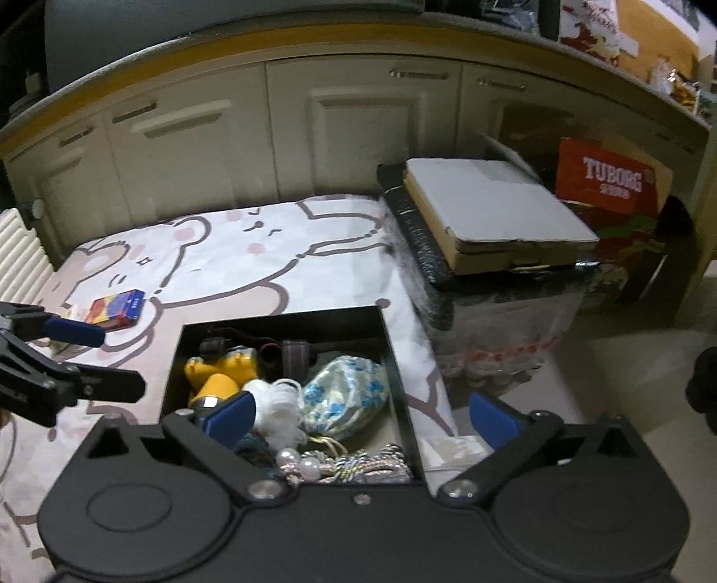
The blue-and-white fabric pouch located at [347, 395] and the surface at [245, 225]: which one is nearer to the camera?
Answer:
the blue-and-white fabric pouch located at [347, 395]
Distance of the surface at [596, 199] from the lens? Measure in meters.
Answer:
approx. 0.428 m
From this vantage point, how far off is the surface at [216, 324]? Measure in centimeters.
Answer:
approx. 29.6 cm
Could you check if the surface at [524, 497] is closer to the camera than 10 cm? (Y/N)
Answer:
Y
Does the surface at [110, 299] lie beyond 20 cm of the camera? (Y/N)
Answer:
Y
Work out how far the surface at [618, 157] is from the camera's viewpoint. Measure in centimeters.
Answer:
approx. 40.6 cm
